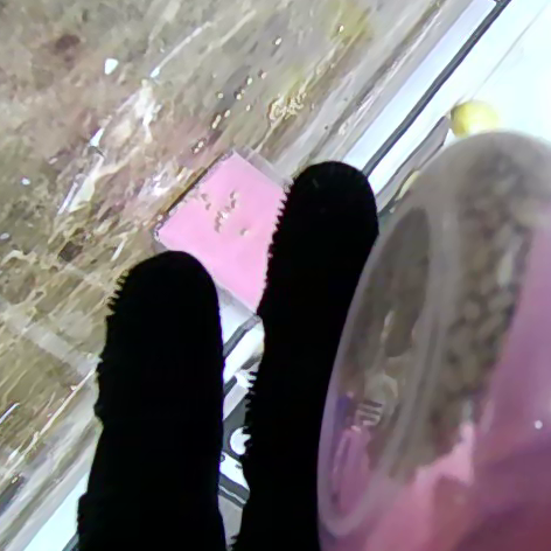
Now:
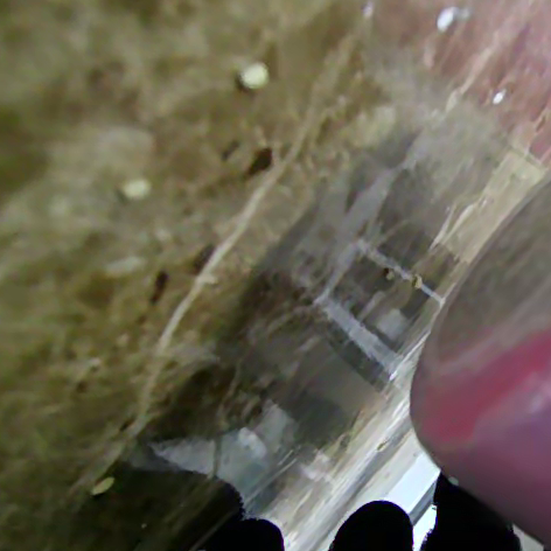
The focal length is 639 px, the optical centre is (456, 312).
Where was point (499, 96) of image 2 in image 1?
out of view
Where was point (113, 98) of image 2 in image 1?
out of view
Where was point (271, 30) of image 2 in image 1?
out of view
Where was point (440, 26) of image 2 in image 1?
out of view
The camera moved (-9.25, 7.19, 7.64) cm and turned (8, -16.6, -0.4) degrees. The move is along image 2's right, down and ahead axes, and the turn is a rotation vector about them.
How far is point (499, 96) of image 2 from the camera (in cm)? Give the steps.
Same point in image 1: out of view, so can't triangulate
Depth by eye ≈ 12.4 cm
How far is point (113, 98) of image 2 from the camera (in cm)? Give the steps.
Same point in image 1: out of view, so can't triangulate
Depth by eye ≈ 5.4 cm
